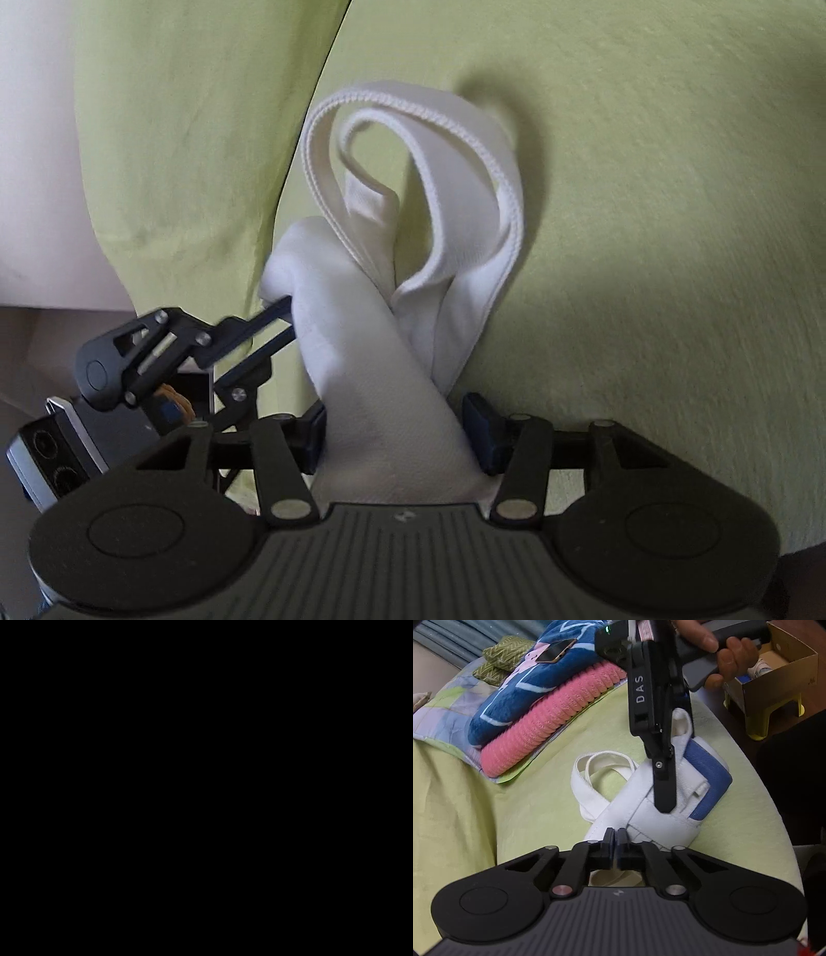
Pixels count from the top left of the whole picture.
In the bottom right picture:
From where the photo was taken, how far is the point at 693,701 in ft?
0.86

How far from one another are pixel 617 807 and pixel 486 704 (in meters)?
0.52

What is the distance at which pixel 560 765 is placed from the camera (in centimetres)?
37.5

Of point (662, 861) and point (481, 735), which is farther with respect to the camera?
point (481, 735)

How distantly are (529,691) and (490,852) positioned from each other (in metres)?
0.41

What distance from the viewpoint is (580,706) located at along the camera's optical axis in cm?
39.0

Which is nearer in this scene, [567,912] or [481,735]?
[567,912]

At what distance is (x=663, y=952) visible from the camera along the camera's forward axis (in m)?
0.04

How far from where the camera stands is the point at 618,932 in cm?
4.3

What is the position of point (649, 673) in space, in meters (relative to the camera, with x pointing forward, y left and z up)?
(0.106, -0.018, 0.073)

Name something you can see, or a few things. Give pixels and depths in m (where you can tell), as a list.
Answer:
- phone [556,651]: 0.323 m
- cardboard box [780,669]
- blue panel [709,777]: 0.147 m
- yellow stool [758,724]: 0.453 m
- shopping bag [661,824]: 0.151 m

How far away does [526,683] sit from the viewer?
1.117 feet

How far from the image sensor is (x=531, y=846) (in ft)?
1.06

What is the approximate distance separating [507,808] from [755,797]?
54.2 centimetres

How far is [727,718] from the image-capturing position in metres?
0.59

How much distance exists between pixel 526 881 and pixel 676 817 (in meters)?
0.12

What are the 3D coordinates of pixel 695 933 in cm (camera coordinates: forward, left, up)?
(4.0, -2.1, -4.1)
